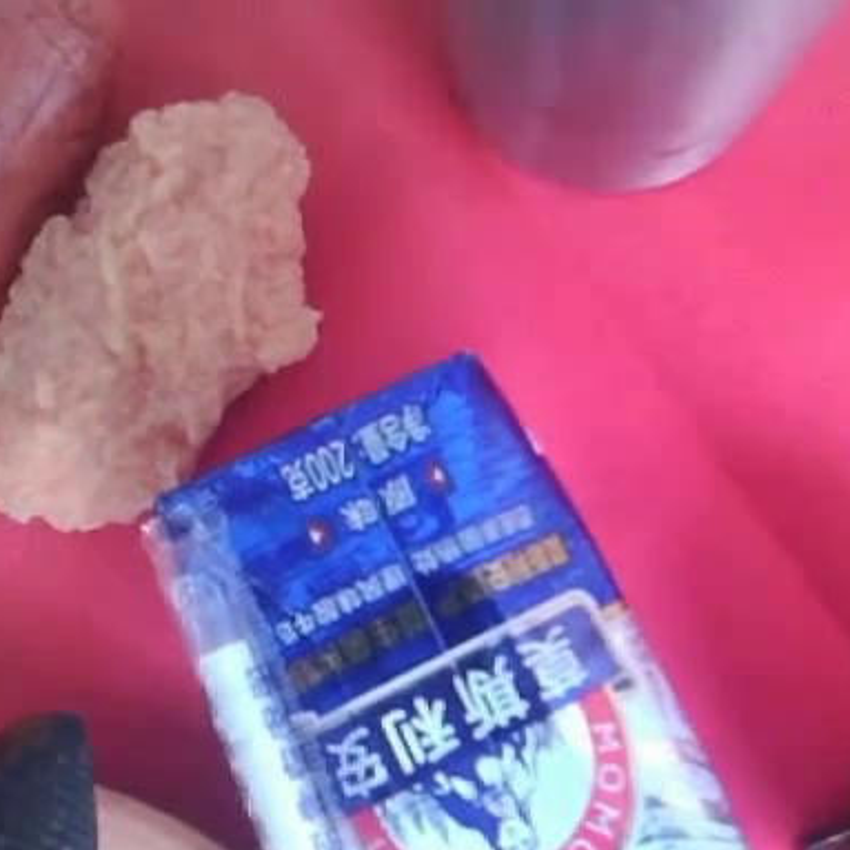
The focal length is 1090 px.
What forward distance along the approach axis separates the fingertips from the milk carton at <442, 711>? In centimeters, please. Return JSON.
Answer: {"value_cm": 0.7}
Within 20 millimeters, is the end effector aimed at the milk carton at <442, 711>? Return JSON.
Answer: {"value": true}
